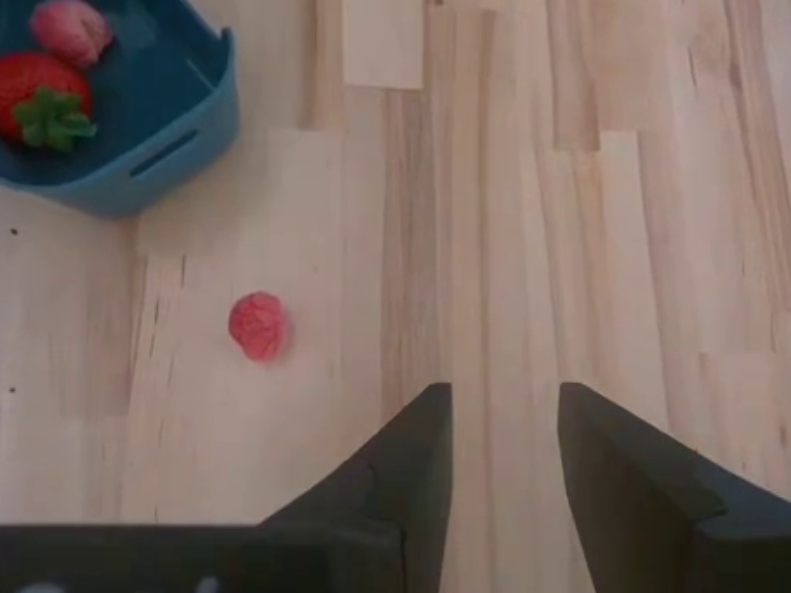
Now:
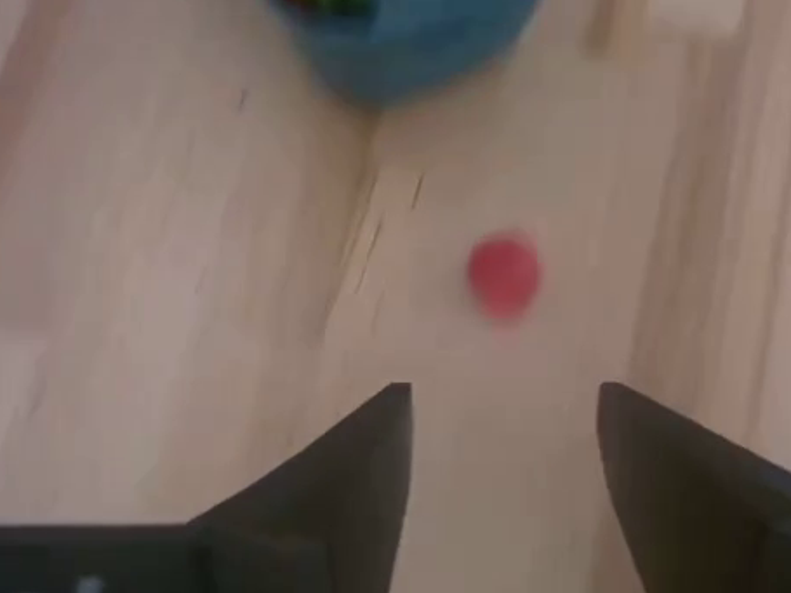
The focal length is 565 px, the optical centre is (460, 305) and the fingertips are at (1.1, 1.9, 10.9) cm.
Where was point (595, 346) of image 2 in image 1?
[349, 359]
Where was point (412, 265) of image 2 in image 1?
[190, 333]
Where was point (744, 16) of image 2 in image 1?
[424, 67]
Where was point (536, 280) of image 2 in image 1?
[290, 322]
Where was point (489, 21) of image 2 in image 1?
[209, 126]
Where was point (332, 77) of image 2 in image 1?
[85, 206]
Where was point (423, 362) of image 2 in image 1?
[213, 414]
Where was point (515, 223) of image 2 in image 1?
[267, 279]
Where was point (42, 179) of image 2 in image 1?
out of view
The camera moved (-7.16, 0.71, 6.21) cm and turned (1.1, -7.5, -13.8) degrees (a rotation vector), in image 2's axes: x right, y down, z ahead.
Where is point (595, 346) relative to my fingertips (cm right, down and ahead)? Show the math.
Match in image 1: (349, 359)
Lens distortion: small
Corrected for the turn = (349, 359) rotated by (-1.1, 7.5, 13.8) degrees = (413, 350)
Disparity in x = 413 − 595 = -182 px
Pixels from centre = 413 − 460 = -47 px
Depth = (focal length × move right − pixels from centre × move ahead) ÷ disparity = (565 × (-7.16) − (-47) × 6.21) ÷ (-182) = (-4045.4 − (-291.87)) ÷ (-182) = -3753.53 ÷ (-182) = 20.6 cm
Right of the camera = (x − centre x) × depth ÷ focal length = (595 − 460) × 20.6 ÷ 565 = 4.9 cm
Down from the camera = (y − centre y) × depth ÷ focal length = (346 − 305) × 20.6 ÷ 565 = 1.5 cm
From the fingertips = (right, down, depth) − fingertips = (4.9, 1.5, 20.6) − (1.1, 1.9, 10.9) = (3.8, -0.4, 9.7) cm
Between the fingers? no
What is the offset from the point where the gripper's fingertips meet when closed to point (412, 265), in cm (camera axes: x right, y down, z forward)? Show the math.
Match in image 1: (190, 333)
Lens distortion: small
Corrected for the turn = (190, 333) rotated by (-1.1, 7.5, 13.8) degrees = (275, 289)
Disparity in x = 275 − 412 = -137 px
Pixels from centre = 275 − 460 = -185 px
Depth = (focal length × move right − pixels from centre × move ahead) ÷ disparity = (565 × (-7.16) − (-185) × 6.21) ÷ (-137) = (-4045.4 − (-1148.85)) ÷ (-137) = -2896.55 ÷ (-137) = 21.1 cm
Right of the camera = (x − centre x) × depth ÷ focal length = (412 − 460) × 21.1 ÷ 565 = -1.8 cm
Down from the camera = (y − centre y) × depth ÷ focal length = (265 − 305) × 21.1 ÷ 565 = -1.5 cm
From the fingertips = (right, down, depth) − fingertips = (-1.8, -1.5, 21.1) − (1.1, 1.9, 10.9) = (-2.9, -3.4, 10.2) cm
Between the fingers? no
